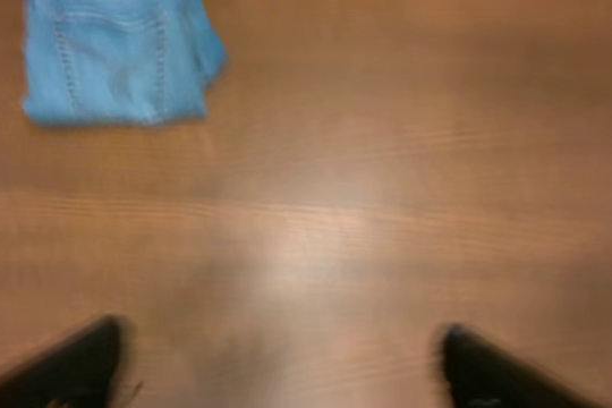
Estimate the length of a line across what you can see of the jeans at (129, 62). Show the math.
True span ≈ 22.9 cm
Endpoints: (26, 62), (223, 62)
Apparent span = 223 − 26 = 197 px
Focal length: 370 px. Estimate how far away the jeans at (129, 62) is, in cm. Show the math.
Distance = focal length × true span ÷ apparent span = 370 × 22.9 ÷ 197 = 43.0 cm
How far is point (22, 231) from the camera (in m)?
0.437
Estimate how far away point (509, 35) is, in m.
0.559
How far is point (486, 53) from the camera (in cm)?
54.8
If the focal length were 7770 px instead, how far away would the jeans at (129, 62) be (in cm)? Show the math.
Distance = focal length × true span ÷ apparent span = 7770 × 22.9 ÷ 197 = 903.2 cm
